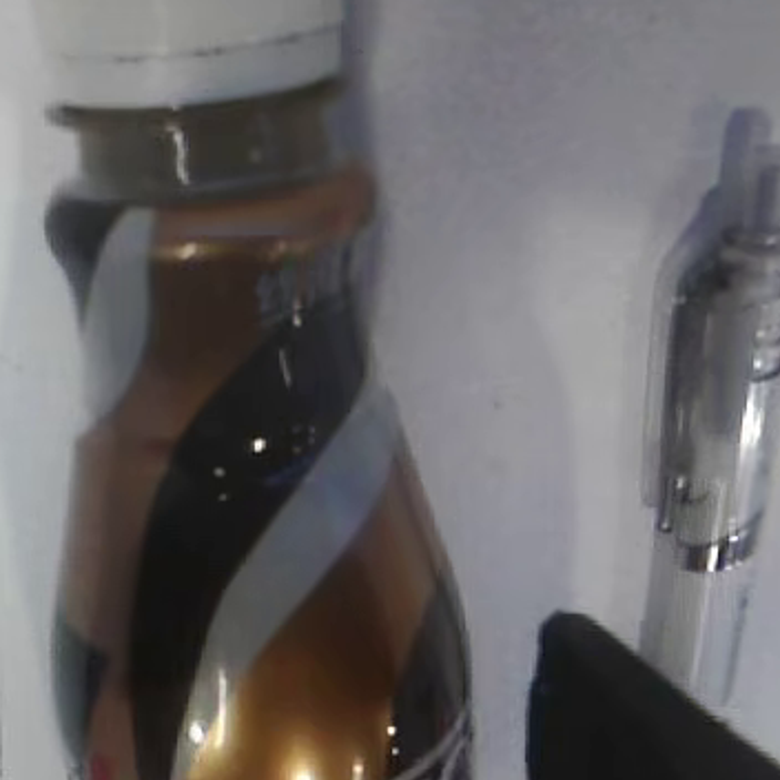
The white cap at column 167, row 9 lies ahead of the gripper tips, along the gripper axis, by 1.1 centimeters.
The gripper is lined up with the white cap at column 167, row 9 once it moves 1.0 centimeters to the left and 7.1 centimeters up.
